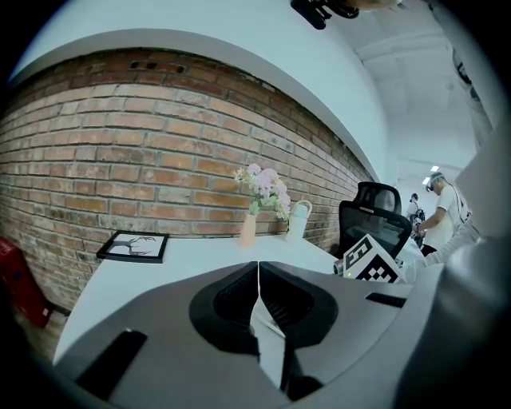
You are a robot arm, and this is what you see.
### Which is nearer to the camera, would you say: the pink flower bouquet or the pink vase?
pink flower bouquet

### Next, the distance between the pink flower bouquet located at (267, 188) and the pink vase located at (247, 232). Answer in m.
0.189

